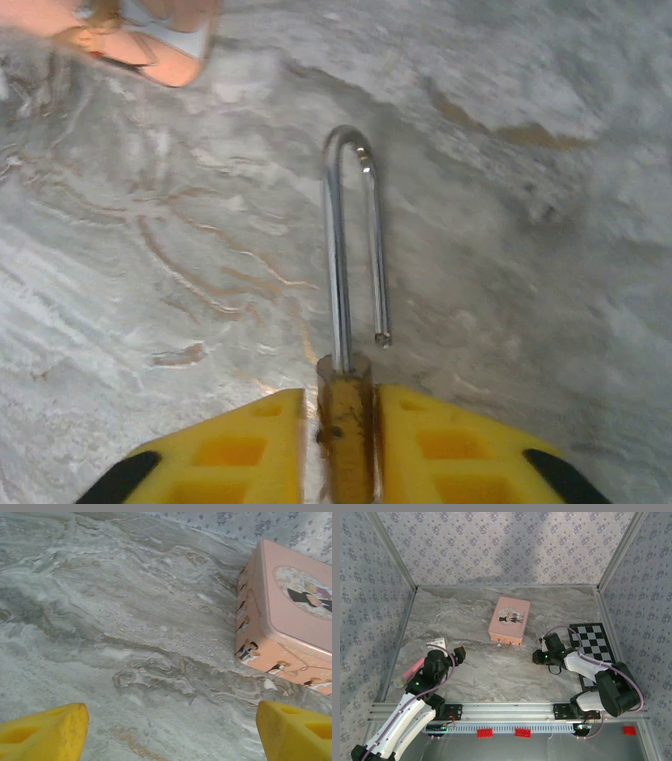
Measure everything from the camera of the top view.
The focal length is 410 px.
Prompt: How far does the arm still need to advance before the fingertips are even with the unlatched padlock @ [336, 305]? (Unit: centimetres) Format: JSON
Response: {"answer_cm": 1.7}

